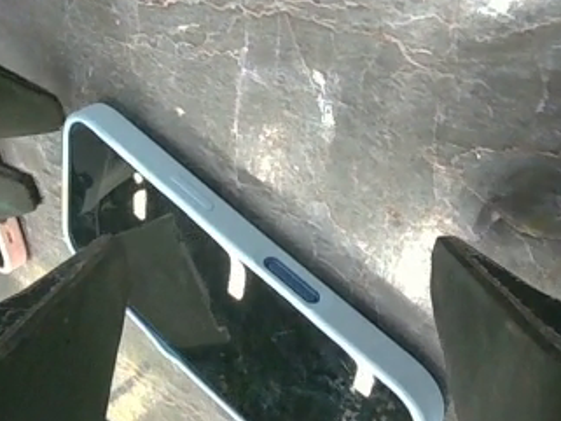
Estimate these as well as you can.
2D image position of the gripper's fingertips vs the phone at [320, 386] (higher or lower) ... higher
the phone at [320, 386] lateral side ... right
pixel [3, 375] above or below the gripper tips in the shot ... below
